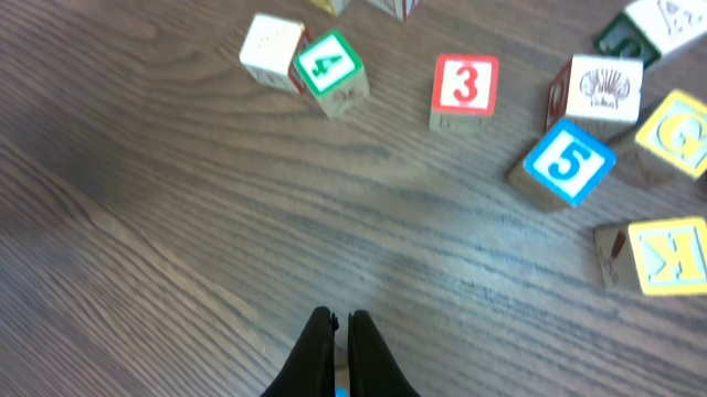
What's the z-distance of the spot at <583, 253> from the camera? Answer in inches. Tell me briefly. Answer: Roughly 7.1 in.
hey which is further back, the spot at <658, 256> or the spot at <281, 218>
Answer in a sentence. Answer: The spot at <281, 218> is more distant.
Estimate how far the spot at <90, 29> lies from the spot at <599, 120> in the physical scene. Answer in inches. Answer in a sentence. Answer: I get 13.1 in.
